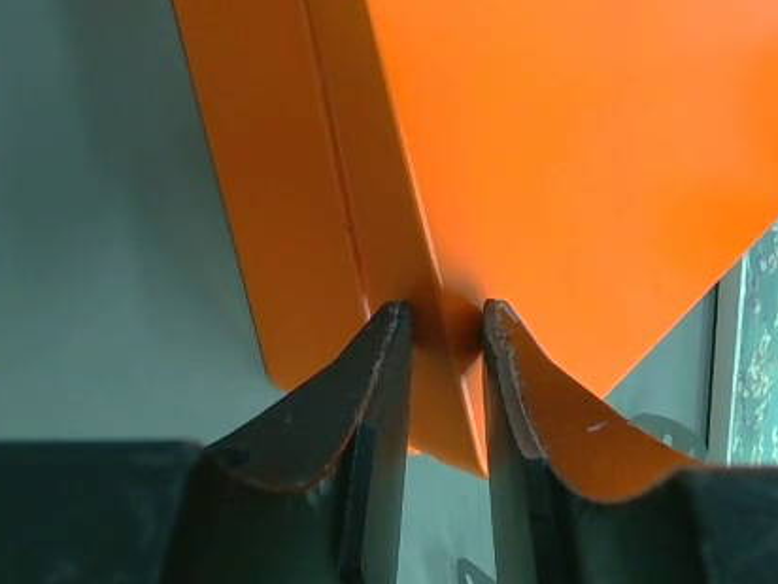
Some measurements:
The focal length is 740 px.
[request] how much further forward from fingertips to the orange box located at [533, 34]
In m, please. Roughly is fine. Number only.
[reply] 0.05
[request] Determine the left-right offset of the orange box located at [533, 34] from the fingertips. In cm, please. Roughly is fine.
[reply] right by 2
